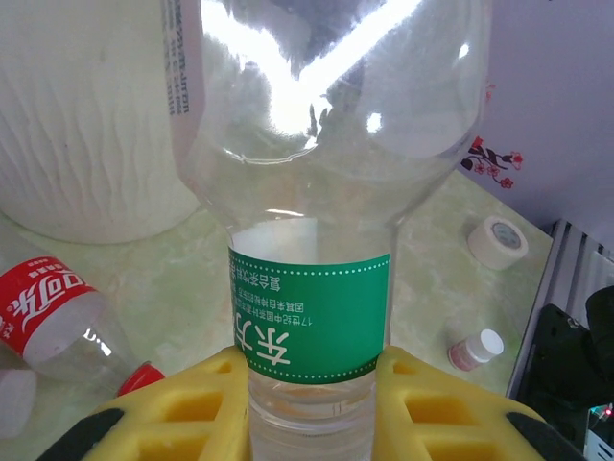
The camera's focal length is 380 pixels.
Q1. If you cut the photo vertically between the green-and-white label at (x=310, y=322) and the red-labelled bottle at (x=60, y=324), would the red-labelled bottle at (x=60, y=324) be on the left-hand piece?
A1. yes

Q2. If told to leave out the narrower object, which of the tape roll at (x=497, y=244) or the green-and-white label at (x=310, y=322) would you keep?
A2. the tape roll

Q3. Would the tape roll at (x=497, y=244) need a longer hook than the green-and-white label at (x=310, y=322) to pull it in to the camera?
A3. yes

Q4. Trimming the picture from its left side, which would disappear sooner: the tape roll at (x=497, y=244) or the red-labelled bottle at (x=60, y=324)?
A4. the red-labelled bottle

Q5. Which sideways nudge to the green-and-white label at (x=310, y=322) is the risky one with the tape roll at (x=497, y=244) nearby, right or left from the camera's view?
A5. right

